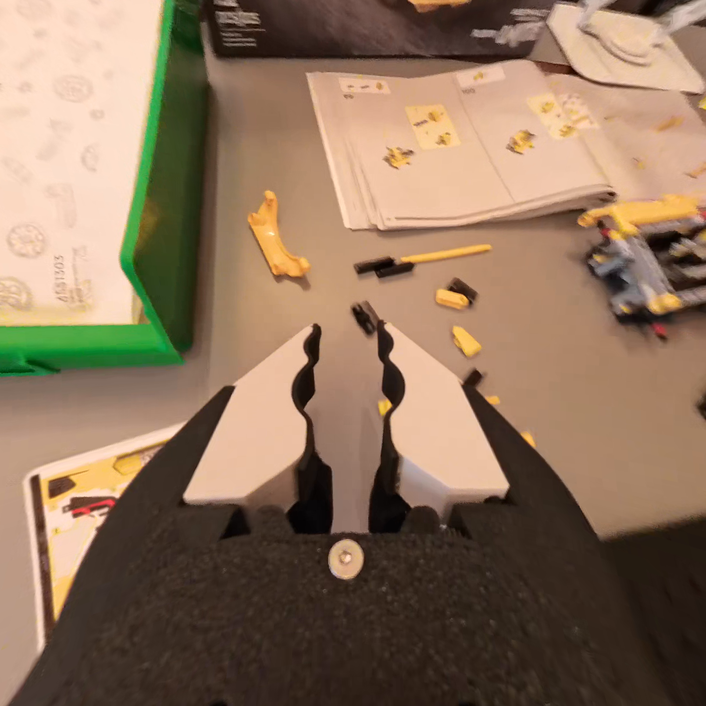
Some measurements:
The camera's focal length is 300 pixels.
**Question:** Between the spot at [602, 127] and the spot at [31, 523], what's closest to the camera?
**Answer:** spot at [31, 523]

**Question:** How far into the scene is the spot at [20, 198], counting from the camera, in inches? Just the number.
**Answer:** 6.0

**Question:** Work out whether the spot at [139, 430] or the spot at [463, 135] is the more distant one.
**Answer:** spot at [463, 135]

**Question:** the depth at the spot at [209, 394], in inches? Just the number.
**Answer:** 7.4

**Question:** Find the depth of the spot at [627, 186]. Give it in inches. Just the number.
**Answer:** 12.4

